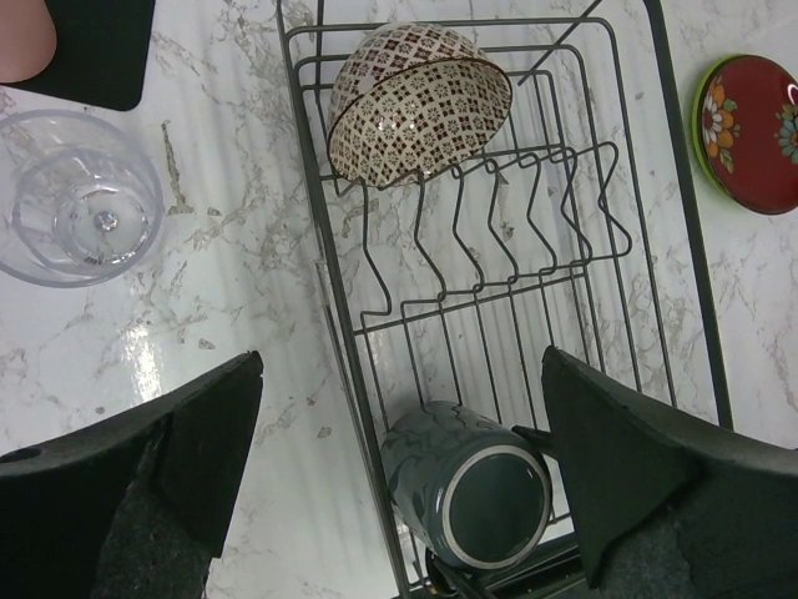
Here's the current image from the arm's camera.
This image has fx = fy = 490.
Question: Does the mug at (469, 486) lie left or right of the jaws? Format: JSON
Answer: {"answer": "right"}

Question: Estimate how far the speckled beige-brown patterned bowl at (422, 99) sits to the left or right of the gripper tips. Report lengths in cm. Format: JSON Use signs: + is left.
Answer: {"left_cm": -1.1}

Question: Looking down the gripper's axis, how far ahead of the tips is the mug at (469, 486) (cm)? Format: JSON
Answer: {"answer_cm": 1.3}

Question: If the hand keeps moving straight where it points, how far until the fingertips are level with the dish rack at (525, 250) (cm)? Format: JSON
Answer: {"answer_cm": 21.6}

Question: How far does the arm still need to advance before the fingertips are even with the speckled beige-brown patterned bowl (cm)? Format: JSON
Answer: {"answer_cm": 17.1}

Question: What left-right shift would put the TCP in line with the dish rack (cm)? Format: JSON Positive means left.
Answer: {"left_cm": -10.3}

